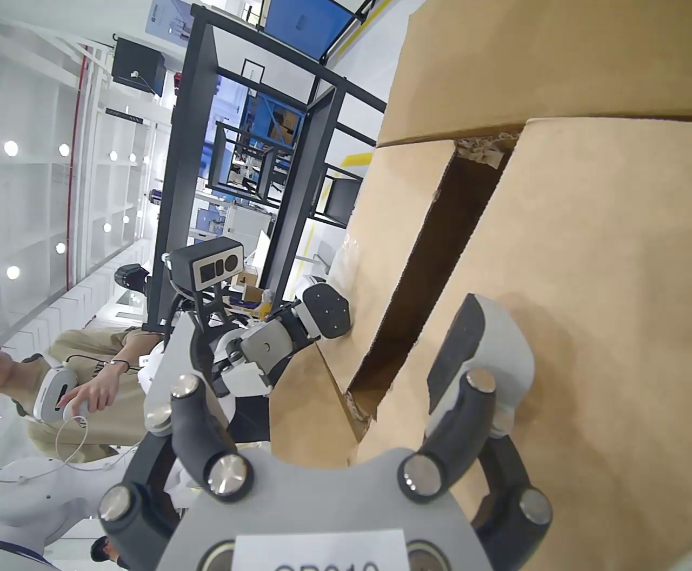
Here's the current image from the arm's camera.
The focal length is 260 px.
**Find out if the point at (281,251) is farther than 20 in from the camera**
yep

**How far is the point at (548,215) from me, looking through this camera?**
Its depth is about 0.119 m.

